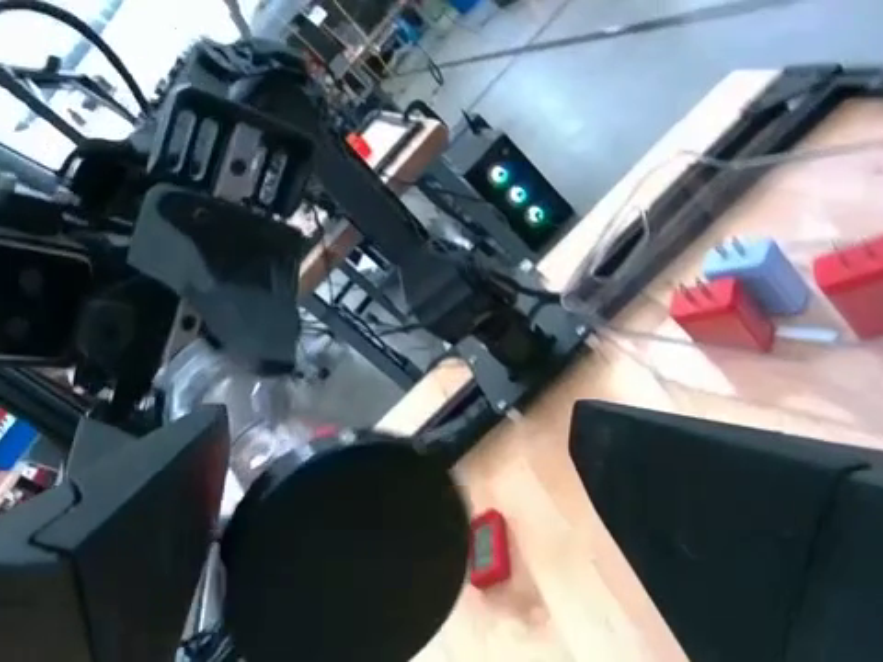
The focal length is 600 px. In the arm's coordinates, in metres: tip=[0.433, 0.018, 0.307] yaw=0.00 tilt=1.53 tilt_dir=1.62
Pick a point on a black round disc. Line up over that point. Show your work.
Black round disc: pixel (346, 530)
Going straight down, the gripper lands: below the picture
Error right in the picture ≈ -0.012 m
Error up in the picture ≈ -0.018 m, after correcting for the viewing angle (in raw pixels, the point is above the landing spot)
Picture right, in the arm's axes = (cos(yaw), sin(yaw)) = (cos(0.00), sin(0.00)) = (1.000, 0.000)
Picture up, in the arm's axes = (-sin(yaw), cos(yaw)) = (0.000, 1.000)
Move = error right × picture right + error up × picture up = -0.012 × (1.000, 0.000) + (-0.018) × (0.000, 1.000) = (-0.012, -0.018) m
Target = tip + move = (0.433, 0.018) + (-0.012, -0.018) = (0.421, 0.000) m
Distance to move = √((-0.012)² + (-0.018)²) = 0.022 m
Lined up already (within 0.02 m)? 0.022 ≥ 0.02, so no
